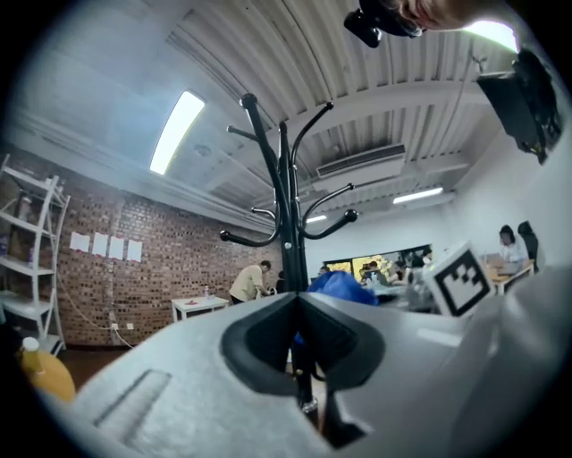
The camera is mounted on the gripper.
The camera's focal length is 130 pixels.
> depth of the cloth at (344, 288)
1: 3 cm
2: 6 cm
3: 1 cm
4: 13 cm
4: 13 cm
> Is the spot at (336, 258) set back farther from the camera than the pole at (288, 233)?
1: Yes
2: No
1: Yes
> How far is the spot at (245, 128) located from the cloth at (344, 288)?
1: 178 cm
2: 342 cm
1: 178 cm
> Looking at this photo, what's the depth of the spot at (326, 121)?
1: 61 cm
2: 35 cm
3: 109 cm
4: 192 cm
3: 109 cm
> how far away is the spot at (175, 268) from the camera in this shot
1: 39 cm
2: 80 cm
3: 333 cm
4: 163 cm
4: 163 cm
